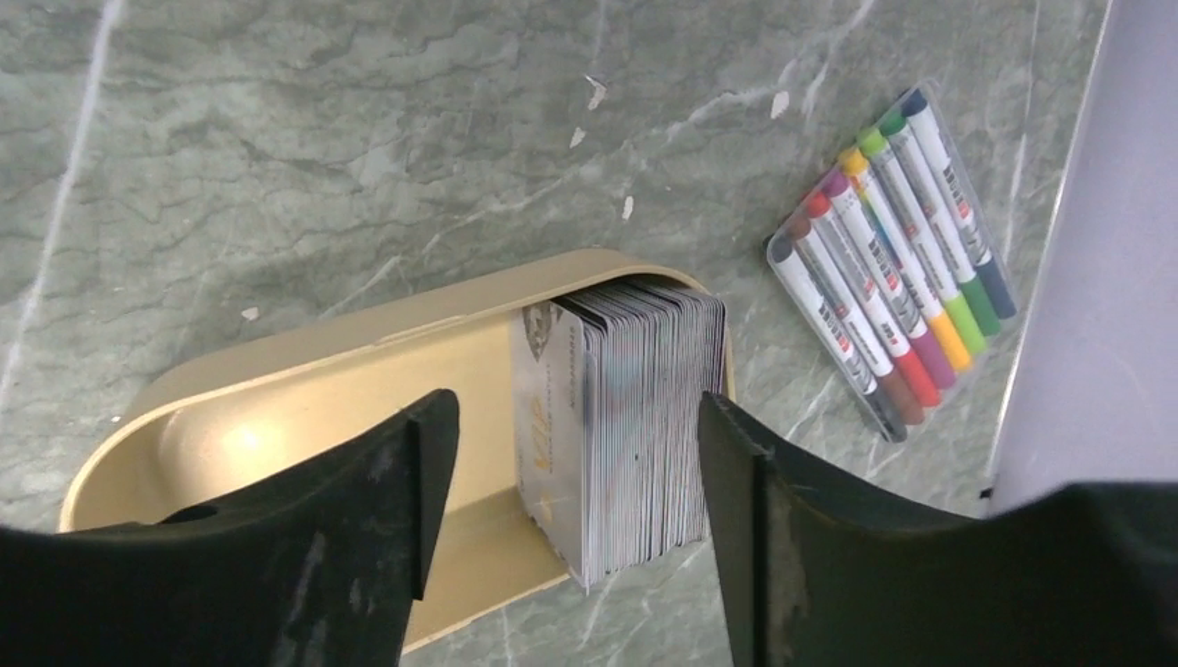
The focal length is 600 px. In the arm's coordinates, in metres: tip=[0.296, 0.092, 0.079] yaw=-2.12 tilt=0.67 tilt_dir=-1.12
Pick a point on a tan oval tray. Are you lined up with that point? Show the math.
Tan oval tray: pixel (271, 399)
Going straight down, the gripper lands at: (512, 334)
Error right in the picture ~ -0.076 m
Error up in the picture ~ -0.016 m
Picture right, in the arm's axes = (cos(yaw), sin(yaw)) = (cos(-2.12), sin(-2.12)) = (-0.522, -0.853)
Picture up, in the arm's axes = (-sin(yaw), cos(yaw)) = (0.853, -0.522)
Move = error right * picture right + error up * picture up = -0.076 * (-0.522, -0.853) + (-0.016) * (0.853, -0.522) = (0.026, 0.073) m
New position = tip + move = (0.296, 0.092) + (0.026, 0.073) = (0.322, 0.165) m
Distance to move = sqrt(0.026**2 + 0.073**2) = 0.077 m
Lined up (within 0.02 m)? 0.077 >= 0.02, so no
